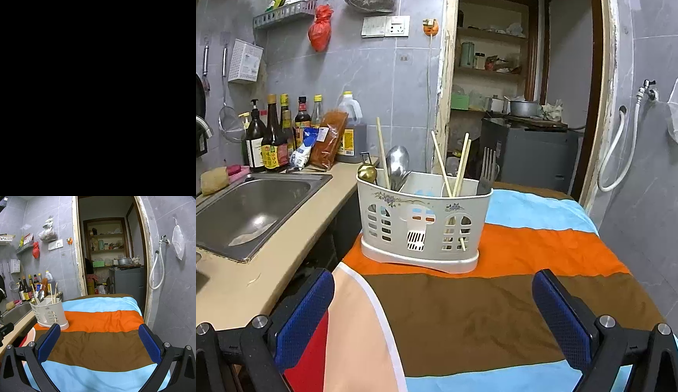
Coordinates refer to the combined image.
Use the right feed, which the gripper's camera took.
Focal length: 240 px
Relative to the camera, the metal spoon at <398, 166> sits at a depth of 353 mm.
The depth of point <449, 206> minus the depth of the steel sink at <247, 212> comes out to -312 mm.
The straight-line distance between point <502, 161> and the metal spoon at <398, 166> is 1027 mm.
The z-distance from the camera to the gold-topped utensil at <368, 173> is 332 mm.
